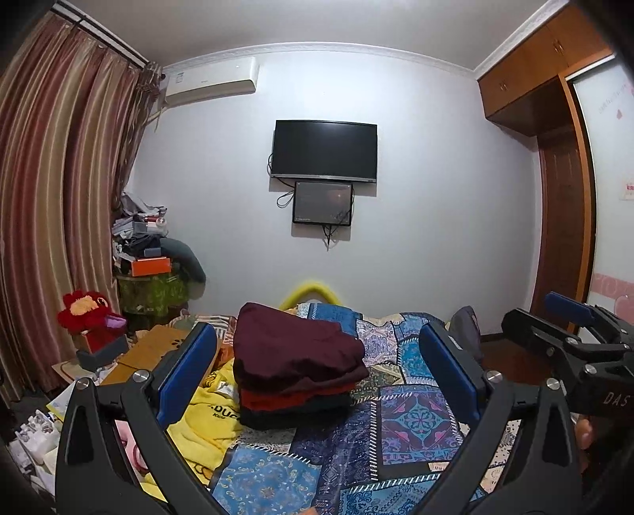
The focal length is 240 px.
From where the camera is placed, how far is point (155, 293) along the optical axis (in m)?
1.266

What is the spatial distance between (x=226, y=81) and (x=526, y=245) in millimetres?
2898

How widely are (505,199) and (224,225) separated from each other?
7.591 ft

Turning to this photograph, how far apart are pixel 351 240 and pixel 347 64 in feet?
4.635

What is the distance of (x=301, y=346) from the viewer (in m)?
0.446

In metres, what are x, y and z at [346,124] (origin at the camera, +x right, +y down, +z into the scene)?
(0.197, -0.909, 1.497)

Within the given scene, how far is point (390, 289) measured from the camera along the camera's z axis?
1.710 meters

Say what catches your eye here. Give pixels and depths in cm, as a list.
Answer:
- bed (412,412): 43.8 cm
- crumpled yellow cotton garment (206,415): 41.3 cm

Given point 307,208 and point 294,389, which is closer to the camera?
point 294,389

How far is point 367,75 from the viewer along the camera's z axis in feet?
4.853

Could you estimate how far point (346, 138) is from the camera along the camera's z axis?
1.511m

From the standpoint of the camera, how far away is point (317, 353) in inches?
17.02

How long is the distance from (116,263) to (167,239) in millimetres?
413

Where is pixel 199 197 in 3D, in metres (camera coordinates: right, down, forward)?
(-0.873, -0.435, 1.617)

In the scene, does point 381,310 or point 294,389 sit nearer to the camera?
point 294,389

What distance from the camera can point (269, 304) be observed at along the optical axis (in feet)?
5.665

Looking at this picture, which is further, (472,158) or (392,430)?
(472,158)

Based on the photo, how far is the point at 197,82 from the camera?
4.367 feet
